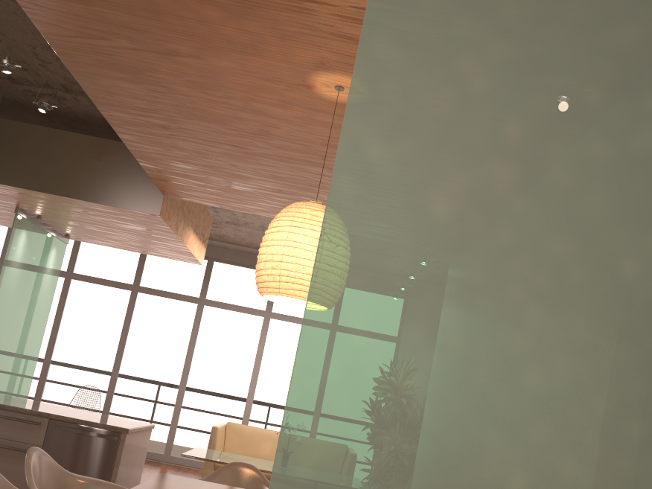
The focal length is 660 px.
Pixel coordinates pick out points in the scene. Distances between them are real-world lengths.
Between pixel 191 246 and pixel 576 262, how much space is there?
277 inches

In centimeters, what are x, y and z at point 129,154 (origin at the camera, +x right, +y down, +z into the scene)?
(-169, -77, 580)

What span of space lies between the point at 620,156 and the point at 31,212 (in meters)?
7.16

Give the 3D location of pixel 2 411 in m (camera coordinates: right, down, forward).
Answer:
(-2.29, 1.18, 4.60)

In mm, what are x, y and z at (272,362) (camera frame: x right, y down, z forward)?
(-802, 1764, 9754)

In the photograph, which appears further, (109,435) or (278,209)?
(278,209)

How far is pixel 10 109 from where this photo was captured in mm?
6229

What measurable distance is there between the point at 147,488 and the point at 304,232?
1.40 metres

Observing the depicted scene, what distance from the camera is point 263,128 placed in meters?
3.80

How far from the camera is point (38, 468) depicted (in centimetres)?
319

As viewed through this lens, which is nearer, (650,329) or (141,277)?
(650,329)

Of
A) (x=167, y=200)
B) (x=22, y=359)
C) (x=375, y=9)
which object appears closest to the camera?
(x=375, y=9)

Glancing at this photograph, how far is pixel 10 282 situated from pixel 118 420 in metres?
2.41

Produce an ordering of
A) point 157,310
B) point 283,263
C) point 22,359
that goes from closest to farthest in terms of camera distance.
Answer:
1. point 283,263
2. point 22,359
3. point 157,310

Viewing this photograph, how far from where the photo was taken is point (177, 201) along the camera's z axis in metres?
6.17

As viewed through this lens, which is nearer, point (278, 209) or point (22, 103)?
point (278, 209)

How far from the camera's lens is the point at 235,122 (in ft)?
12.5

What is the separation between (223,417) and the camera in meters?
9.56

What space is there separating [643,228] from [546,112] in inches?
1.8

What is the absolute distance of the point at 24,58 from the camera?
16.6ft

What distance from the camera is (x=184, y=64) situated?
3239mm

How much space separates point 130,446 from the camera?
4739mm

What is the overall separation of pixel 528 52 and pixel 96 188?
5.89m
